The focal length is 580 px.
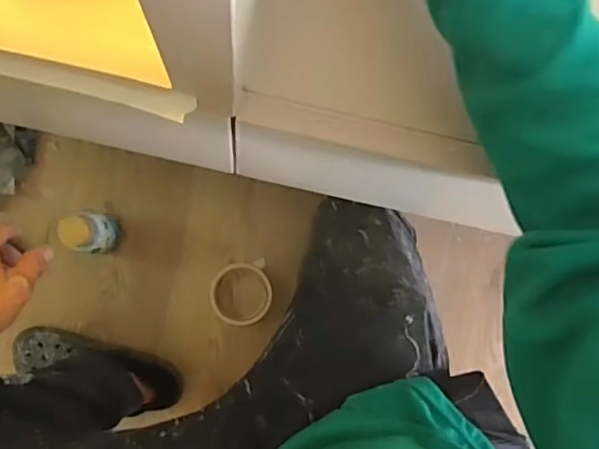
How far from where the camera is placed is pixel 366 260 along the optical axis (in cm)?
69.9

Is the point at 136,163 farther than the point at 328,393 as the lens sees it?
Yes

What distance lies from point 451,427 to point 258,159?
366 mm

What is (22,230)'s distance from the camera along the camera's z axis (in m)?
0.86

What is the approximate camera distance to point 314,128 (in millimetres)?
420

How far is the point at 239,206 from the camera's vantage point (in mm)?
890

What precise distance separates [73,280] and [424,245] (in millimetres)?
545

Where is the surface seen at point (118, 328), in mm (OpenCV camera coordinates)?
(-284, 164, 864)

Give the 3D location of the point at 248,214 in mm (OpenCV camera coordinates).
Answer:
(-81, -12, 889)

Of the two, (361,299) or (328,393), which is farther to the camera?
(361,299)

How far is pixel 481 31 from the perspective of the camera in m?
0.34

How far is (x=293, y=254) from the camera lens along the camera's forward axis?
2.877ft

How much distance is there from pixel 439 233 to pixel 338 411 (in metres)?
0.42

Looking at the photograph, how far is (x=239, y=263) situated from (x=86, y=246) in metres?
0.23

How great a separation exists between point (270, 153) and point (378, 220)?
18.1 cm

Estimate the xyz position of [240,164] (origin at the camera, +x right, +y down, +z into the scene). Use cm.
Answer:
(-7.2, -6.9, 69.5)

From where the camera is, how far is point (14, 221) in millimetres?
861

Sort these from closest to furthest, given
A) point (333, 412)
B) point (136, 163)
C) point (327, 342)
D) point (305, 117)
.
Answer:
point (305, 117) < point (333, 412) < point (327, 342) < point (136, 163)

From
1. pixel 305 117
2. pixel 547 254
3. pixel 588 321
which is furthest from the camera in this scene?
pixel 305 117

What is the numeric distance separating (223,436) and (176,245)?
0.40 meters

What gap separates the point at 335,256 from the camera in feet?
2.37

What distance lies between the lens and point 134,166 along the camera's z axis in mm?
867

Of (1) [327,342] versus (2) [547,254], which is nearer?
(2) [547,254]
